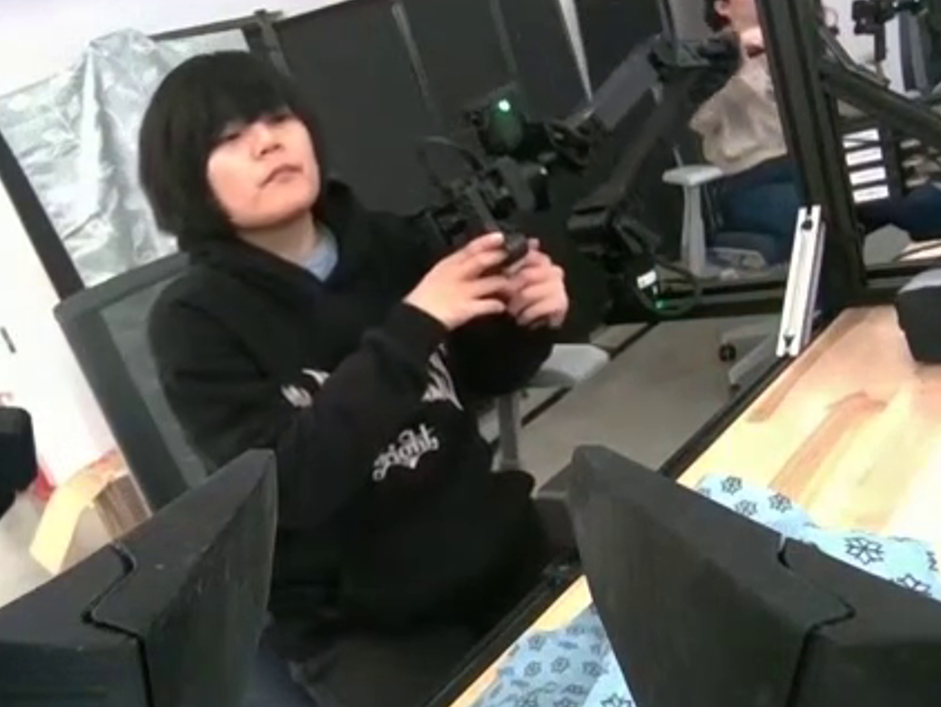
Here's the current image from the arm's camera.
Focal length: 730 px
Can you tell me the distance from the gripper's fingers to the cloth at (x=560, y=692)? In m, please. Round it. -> 0.25 metres
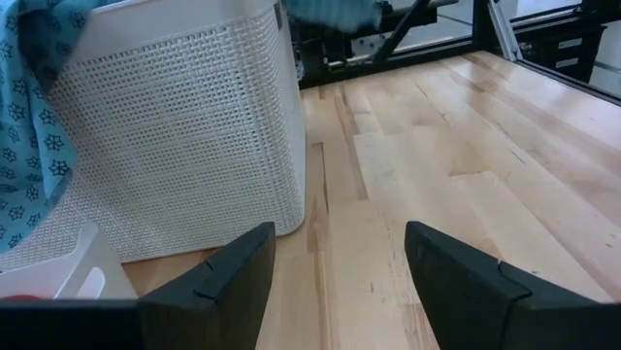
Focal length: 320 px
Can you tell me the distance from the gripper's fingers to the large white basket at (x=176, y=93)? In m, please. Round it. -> 0.19 metres
